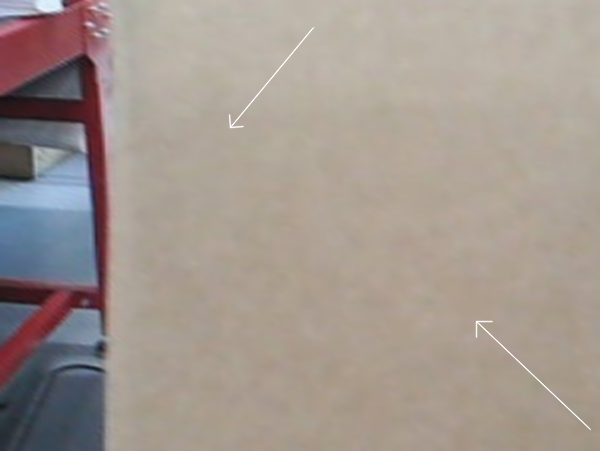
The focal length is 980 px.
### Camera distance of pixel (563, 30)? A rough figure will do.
About 8 cm.

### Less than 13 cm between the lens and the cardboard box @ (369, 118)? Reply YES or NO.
YES.

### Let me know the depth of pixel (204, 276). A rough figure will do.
About 8 cm.

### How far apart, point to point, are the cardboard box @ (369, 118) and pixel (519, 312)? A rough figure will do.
About 2 cm.

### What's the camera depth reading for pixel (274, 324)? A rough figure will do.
About 8 cm.

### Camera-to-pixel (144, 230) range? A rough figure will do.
About 8 cm.

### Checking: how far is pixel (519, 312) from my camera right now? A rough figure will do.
About 8 cm.

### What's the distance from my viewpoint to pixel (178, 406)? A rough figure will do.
About 9 cm.

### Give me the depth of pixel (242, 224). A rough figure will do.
About 8 cm.

